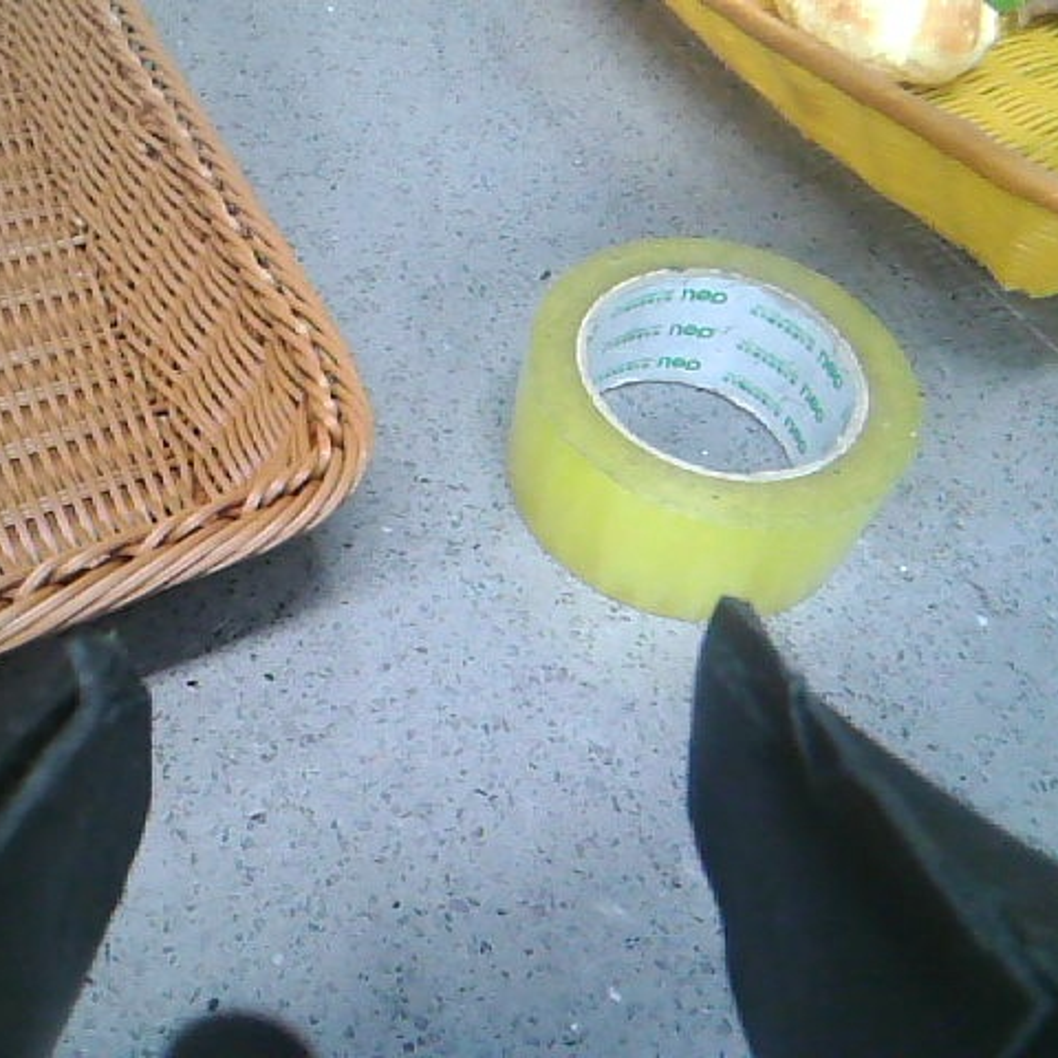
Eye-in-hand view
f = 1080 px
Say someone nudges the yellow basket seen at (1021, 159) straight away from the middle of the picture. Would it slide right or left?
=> right
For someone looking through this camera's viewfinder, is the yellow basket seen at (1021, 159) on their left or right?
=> right
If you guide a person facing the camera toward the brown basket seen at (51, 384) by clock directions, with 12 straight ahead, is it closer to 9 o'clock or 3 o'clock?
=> 3 o'clock
